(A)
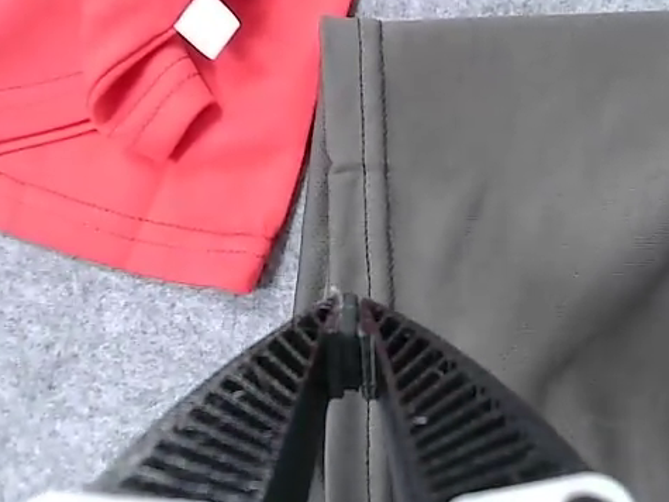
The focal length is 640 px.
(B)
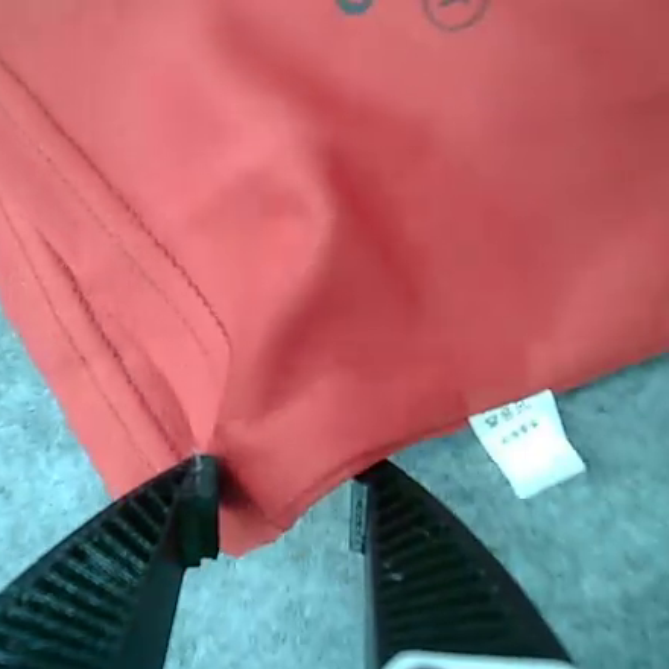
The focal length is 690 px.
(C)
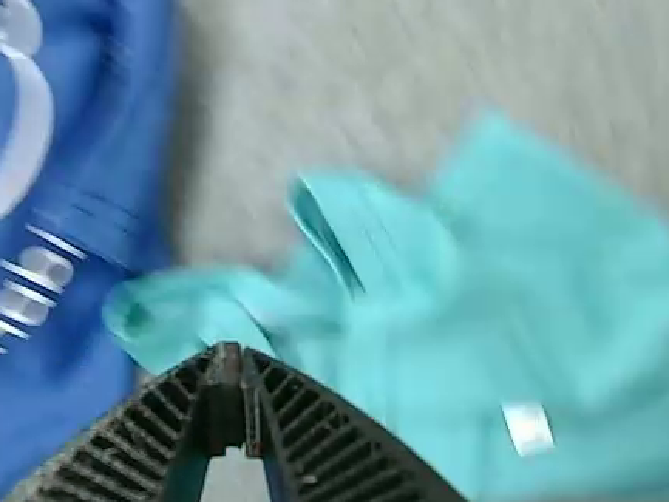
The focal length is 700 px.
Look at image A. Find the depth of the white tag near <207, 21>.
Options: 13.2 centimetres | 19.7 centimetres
19.7 centimetres
